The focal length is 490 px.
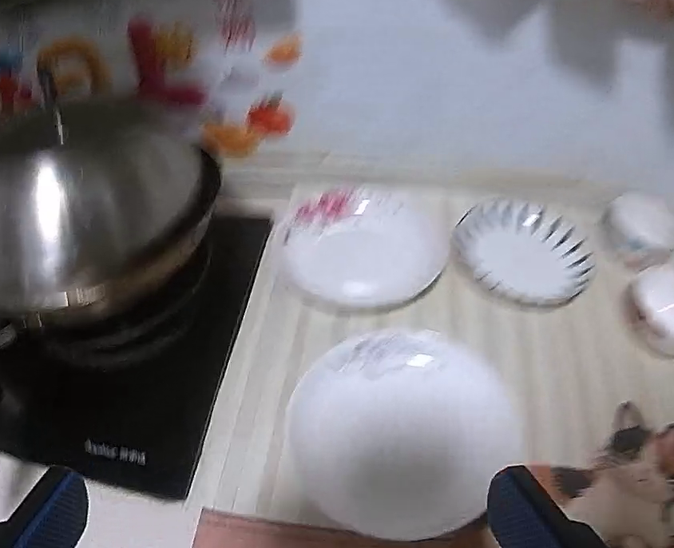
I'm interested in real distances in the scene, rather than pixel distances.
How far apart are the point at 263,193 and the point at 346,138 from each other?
0.145 metres

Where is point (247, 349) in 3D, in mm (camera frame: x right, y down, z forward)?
(-94, 79, 503)

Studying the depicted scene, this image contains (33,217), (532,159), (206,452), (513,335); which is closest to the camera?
(33,217)

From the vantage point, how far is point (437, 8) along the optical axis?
494 millimetres

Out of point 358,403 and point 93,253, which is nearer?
point 93,253

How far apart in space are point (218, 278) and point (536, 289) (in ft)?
1.259

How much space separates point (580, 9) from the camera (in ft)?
1.509

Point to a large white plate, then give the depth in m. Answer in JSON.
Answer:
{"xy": [402, 431], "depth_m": 0.435}

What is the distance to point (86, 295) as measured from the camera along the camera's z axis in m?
0.357

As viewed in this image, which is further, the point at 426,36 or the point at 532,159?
the point at 532,159

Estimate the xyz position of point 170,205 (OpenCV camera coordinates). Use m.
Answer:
(-0.140, -0.060, 0.397)

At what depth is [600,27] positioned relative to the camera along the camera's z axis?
0.470m

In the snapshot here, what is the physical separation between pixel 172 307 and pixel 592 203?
1.927 ft

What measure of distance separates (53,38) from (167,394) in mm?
506

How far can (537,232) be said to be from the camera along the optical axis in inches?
25.07

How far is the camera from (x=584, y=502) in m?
0.379

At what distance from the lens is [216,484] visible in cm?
39.5

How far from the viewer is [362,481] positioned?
0.401 m
